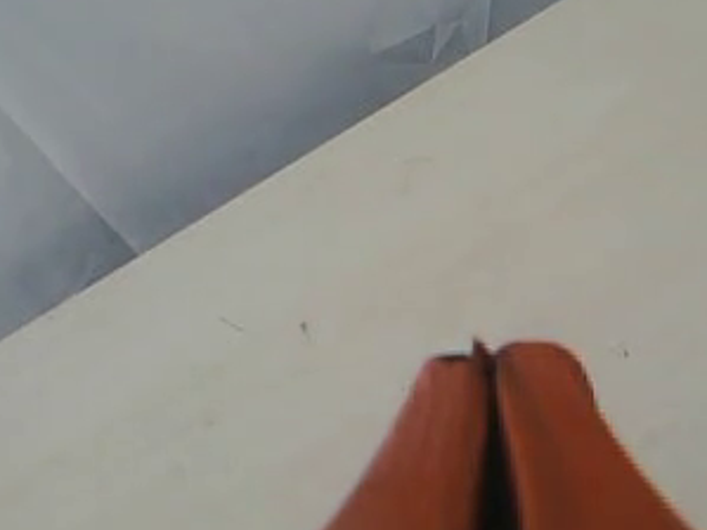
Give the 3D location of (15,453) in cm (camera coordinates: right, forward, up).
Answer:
(-15.9, 59.8, -8.7)

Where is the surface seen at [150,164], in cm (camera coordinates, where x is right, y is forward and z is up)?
(-12.9, 76.1, 6.5)

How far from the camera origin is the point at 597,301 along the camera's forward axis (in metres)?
0.44

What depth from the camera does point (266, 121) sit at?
2.469 ft

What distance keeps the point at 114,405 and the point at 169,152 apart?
224mm

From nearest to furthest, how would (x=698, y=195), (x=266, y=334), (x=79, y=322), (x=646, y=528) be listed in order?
(x=646, y=528), (x=698, y=195), (x=266, y=334), (x=79, y=322)

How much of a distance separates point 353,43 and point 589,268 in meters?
0.32

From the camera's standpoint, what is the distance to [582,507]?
86 millimetres

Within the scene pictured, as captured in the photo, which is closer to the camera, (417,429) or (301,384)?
(417,429)

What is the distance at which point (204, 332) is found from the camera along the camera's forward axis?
587 mm

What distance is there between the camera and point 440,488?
91 mm

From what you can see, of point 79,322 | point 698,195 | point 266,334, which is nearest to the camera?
point 698,195

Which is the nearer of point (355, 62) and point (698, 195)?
point (698, 195)

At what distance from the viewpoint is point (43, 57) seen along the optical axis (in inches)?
28.09

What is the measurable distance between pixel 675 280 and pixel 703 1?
0.678ft

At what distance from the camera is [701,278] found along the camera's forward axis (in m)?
0.42

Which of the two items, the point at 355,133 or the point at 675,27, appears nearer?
the point at 675,27

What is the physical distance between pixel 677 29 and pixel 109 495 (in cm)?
33.8

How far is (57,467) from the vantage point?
0.56 meters

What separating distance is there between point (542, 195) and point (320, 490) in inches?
6.38

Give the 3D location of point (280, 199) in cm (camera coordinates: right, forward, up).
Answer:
(-4.0, 65.5, 3.6)

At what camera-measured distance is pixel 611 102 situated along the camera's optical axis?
54.3cm

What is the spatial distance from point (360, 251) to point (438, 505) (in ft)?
1.56
